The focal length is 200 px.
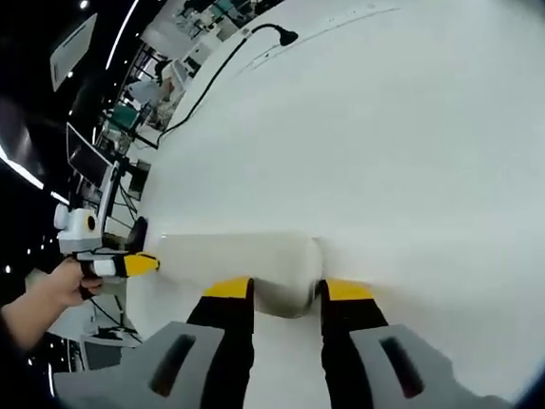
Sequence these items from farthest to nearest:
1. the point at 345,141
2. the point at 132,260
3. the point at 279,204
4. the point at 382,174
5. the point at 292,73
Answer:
the point at 292,73
the point at 132,260
the point at 279,204
the point at 345,141
the point at 382,174

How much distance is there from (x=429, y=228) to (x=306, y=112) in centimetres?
16.0

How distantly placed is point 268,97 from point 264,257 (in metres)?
0.218

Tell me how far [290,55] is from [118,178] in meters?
0.610

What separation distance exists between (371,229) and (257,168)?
0.437 feet

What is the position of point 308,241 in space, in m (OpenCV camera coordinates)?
(0.021, 0.022, 0.118)

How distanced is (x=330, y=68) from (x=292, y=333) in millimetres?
271

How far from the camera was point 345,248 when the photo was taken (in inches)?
5.01

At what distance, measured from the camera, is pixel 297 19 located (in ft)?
1.053

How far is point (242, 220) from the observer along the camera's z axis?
0.658ft

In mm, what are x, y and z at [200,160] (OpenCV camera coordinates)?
(-120, -72, 313)

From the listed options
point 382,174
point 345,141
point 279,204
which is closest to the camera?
point 382,174

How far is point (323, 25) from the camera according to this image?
0.792 ft

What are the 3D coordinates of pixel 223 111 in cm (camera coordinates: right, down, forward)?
(-9.1, -16.6, 32.8)

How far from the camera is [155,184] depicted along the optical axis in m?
0.461

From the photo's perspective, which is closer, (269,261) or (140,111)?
(269,261)

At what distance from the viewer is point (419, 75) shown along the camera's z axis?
0.385 feet

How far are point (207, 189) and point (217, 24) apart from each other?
4304mm

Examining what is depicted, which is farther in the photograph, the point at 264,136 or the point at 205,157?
the point at 205,157

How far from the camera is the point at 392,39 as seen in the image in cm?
14.5

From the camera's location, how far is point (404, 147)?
0.118 m

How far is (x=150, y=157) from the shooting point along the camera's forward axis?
1660mm

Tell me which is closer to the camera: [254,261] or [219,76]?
[254,261]
